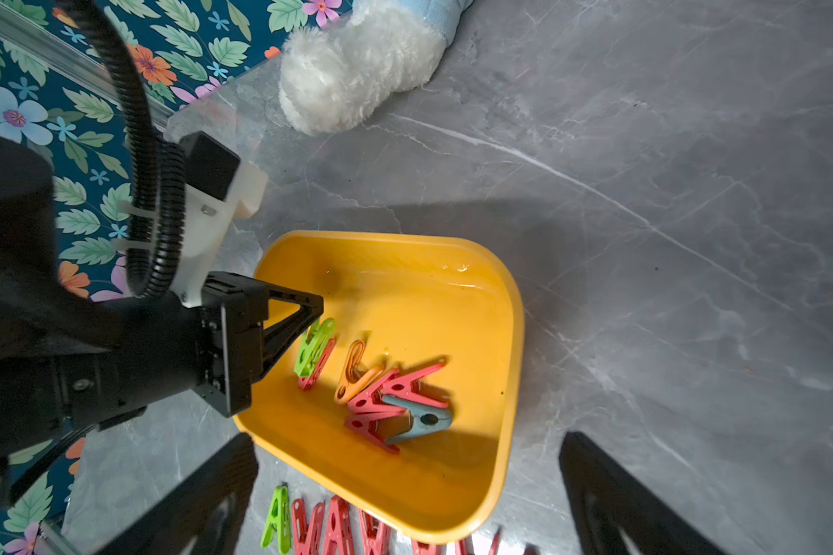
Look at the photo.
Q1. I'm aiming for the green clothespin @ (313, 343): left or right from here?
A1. Left!

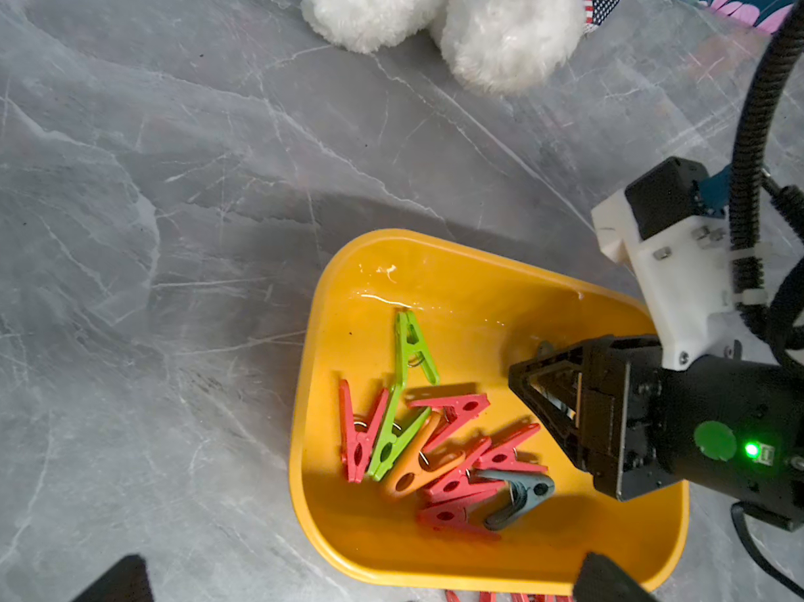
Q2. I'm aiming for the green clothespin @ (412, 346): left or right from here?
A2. Right!

